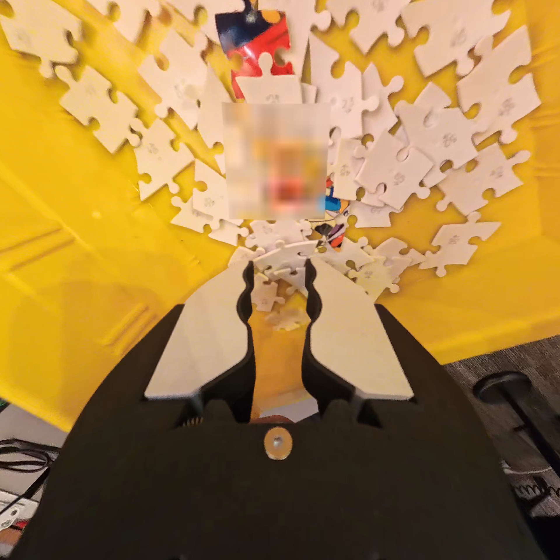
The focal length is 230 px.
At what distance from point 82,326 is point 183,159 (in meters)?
0.090

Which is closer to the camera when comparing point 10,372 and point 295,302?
point 10,372

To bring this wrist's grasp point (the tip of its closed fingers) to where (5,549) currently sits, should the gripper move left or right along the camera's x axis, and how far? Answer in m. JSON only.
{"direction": "left", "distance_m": 0.916}

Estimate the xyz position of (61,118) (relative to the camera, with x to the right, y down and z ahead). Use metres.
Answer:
(-0.104, -0.077, 0.112)

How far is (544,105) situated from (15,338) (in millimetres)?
214

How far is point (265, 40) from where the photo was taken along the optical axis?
0.307 ft

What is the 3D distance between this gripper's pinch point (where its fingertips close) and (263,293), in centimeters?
2.8

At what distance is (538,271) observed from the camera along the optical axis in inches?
4.54

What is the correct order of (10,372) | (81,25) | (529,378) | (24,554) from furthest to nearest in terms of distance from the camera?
1. (529,378)
2. (81,25)
3. (10,372)
4. (24,554)

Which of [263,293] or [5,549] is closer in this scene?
[263,293]

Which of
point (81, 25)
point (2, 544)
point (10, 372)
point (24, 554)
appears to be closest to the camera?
point (24, 554)

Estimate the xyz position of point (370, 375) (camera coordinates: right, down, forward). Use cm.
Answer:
(2.6, 2.7, 6.6)

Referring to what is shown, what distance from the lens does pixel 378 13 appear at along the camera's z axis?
0.089 m

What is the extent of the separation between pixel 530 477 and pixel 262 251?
8.300 feet

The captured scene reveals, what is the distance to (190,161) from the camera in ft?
0.401

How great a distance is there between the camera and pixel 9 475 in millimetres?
486

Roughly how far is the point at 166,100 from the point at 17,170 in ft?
0.217

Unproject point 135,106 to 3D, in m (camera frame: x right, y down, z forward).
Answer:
(-0.068, -0.082, 0.111)

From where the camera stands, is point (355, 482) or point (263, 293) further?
point (263, 293)

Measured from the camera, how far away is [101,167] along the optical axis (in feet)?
0.397

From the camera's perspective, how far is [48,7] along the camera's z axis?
9.6 centimetres

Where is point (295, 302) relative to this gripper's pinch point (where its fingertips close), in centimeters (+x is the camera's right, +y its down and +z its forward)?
(1.0, 2.6, 2.2)

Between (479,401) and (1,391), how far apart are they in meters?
1.767

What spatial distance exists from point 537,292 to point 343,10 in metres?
0.146

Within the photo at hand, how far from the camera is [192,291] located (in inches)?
5.66

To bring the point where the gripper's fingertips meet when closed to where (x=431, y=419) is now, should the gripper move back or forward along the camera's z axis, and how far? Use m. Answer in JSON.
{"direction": "back", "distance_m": 0.086}

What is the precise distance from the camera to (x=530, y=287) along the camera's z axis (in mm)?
112
